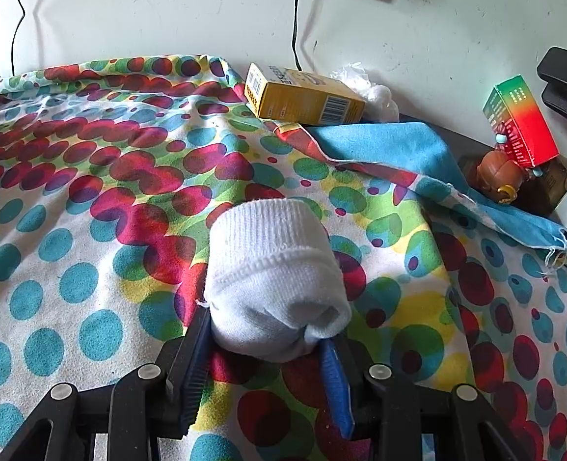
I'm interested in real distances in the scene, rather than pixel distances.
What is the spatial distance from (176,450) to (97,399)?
0.043m

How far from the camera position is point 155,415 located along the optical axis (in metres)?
0.062

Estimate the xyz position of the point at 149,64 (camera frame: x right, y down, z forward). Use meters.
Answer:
(-0.134, -0.172, 0.254)

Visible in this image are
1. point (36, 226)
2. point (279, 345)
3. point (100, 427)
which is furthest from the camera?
point (36, 226)

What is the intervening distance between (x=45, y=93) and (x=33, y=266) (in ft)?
0.944

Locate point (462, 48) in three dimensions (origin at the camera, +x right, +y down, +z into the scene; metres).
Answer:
(0.184, -0.183, 0.226)

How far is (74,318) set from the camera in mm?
114

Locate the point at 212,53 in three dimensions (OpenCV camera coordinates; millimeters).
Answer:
(-73, -192, 280)

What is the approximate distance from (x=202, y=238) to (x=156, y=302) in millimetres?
40

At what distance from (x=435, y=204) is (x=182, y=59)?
265 millimetres

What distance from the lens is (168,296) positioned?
0.425ft

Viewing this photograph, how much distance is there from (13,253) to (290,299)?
0.169 metres

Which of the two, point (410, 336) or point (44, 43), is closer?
point (410, 336)

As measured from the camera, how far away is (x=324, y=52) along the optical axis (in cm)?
26.5

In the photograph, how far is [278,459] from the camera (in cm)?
8.9

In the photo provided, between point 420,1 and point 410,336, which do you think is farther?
point 420,1

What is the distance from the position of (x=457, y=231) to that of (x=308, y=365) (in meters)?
0.134

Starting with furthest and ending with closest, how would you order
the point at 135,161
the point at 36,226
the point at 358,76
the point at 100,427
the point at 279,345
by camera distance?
the point at 358,76 → the point at 135,161 → the point at 36,226 → the point at 279,345 → the point at 100,427

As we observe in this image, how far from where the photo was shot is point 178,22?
0.837 ft

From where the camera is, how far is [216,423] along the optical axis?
9.1 cm

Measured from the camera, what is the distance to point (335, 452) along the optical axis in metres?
0.093

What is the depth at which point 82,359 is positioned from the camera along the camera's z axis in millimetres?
103

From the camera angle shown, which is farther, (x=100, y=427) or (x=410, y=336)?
(x=410, y=336)
